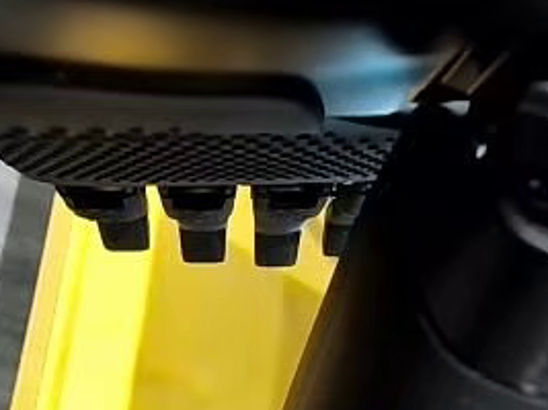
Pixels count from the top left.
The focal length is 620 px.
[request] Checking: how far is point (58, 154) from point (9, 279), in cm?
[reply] Around 72.6 centimeters, point to point.
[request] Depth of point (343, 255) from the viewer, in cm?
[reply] Its depth is about 7.5 centimeters.
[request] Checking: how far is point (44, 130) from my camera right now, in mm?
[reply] I'd say 80 millimeters.
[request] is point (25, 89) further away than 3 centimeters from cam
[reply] yes
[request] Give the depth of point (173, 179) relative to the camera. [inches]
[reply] Close to 3.9 inches.
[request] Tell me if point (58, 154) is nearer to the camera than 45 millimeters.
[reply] no
